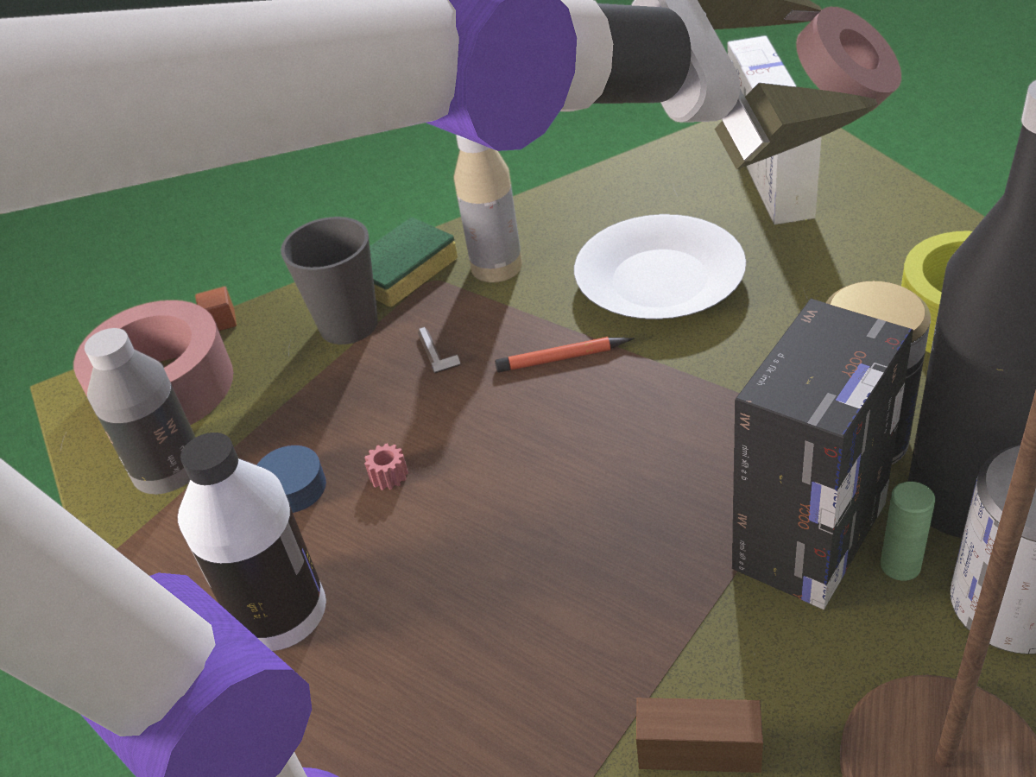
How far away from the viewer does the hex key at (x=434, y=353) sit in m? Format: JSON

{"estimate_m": 0.906}

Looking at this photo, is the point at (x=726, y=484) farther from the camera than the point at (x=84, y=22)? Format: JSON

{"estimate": true}

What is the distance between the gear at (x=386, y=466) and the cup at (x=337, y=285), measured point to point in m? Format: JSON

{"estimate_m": 0.172}

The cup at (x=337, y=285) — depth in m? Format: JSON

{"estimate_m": 0.889}

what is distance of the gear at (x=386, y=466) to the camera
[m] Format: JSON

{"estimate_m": 0.803}

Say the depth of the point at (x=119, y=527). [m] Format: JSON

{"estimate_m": 0.819}

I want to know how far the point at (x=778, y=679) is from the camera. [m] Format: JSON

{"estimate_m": 0.662}

